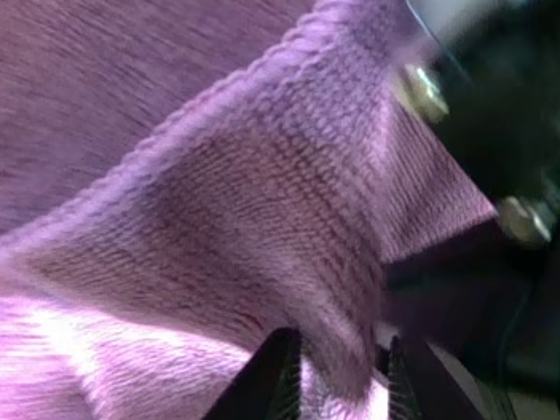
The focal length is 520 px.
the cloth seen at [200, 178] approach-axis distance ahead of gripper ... 0.040 m.
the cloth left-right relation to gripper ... Left.
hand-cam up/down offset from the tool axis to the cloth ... 0.016 m up.
